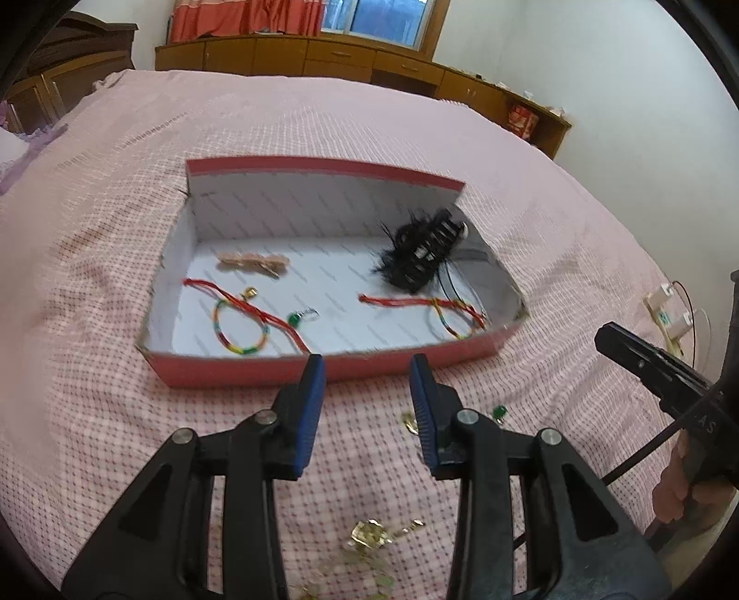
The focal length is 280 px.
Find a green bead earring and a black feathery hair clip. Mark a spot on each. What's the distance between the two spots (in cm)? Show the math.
Green bead earring: at (295, 318), depth ~ 20.5 cm
Black feathery hair clip: at (422, 251), depth ~ 24.9 cm
Difference in the image plane ~ 11.7 cm
Depth difference = 24.9 - 20.5 = 4.4 cm
Total distance = sqrt(difference in the image plane**2 + depth difference**2) = sqrt(11.7**2 + 4.4**2) = 12.5 cm
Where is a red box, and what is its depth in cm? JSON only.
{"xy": [239, 369], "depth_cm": 14.1}
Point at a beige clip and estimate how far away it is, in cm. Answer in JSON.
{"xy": [254, 264], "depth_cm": 23.4}
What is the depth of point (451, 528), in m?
0.123
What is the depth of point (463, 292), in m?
0.277
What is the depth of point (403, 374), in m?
0.195
